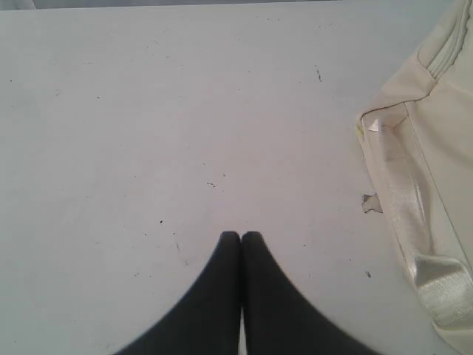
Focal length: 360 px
Give me the depth of the shiny webbing handle at (x=424, y=222). Don't use digits.
twenty-four centimetres
The shiny webbing handle at (x=424, y=222), relative to the gripper: left side or right side?
right
